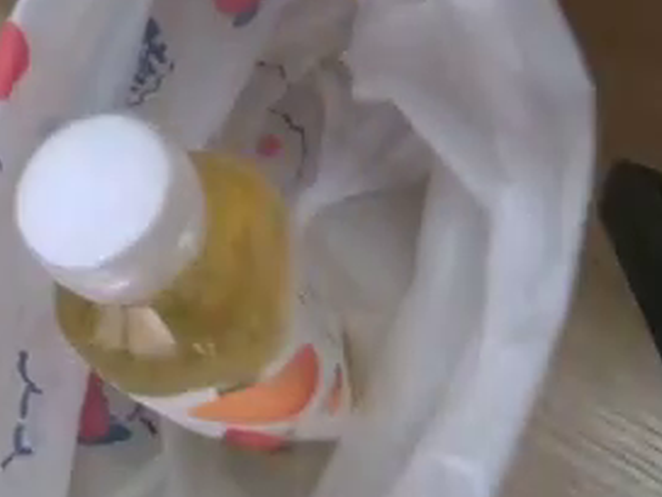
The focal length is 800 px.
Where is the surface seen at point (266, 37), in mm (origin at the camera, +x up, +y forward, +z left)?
(90, 341, 28)

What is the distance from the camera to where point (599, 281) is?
0.318 metres

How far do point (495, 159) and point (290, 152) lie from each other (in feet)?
0.416

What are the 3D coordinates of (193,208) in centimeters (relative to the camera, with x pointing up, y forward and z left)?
(0.9, 18.2, 3.2)

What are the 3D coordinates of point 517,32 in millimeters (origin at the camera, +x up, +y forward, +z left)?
(70, 266, -59)

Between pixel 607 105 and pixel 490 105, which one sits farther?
pixel 607 105

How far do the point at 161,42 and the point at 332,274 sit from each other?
0.378 feet

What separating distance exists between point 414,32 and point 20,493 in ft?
0.718

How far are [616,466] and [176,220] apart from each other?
18.8 cm

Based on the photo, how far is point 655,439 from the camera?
28.8 centimetres

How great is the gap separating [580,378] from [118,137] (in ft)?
0.658

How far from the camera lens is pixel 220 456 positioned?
302 millimetres

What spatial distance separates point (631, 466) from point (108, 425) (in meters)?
0.191

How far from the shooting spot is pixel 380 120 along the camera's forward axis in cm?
33.5

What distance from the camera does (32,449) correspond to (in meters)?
0.290

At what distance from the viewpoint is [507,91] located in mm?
252

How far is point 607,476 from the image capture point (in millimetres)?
285

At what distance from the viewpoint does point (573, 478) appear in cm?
28.7

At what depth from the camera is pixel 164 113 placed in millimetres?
323
